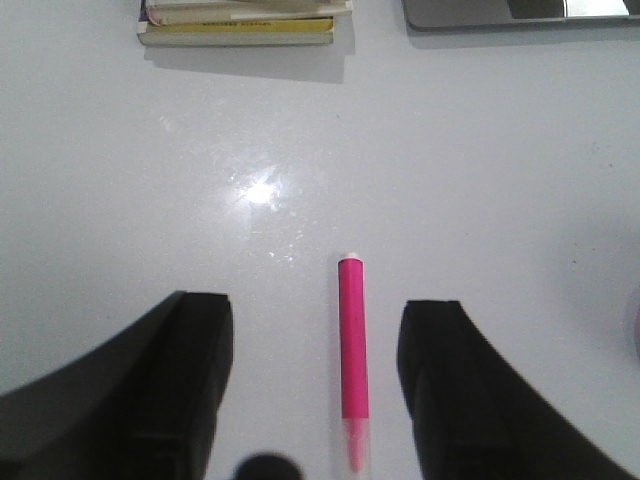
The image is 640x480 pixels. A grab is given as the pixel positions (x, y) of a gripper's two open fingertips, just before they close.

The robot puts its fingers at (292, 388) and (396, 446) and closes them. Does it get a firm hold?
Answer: No

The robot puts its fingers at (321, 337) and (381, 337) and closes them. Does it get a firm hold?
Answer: Yes

